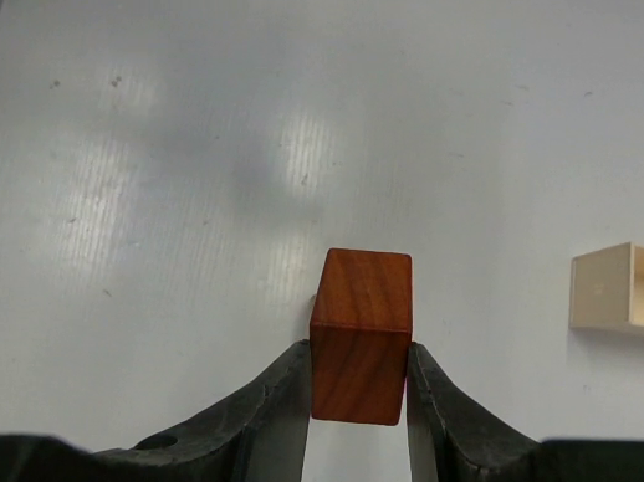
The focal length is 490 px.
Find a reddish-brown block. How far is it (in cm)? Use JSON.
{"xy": [359, 333], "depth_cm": 13.9}
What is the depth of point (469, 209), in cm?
46.7
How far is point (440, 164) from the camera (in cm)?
46.2
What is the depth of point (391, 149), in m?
0.446
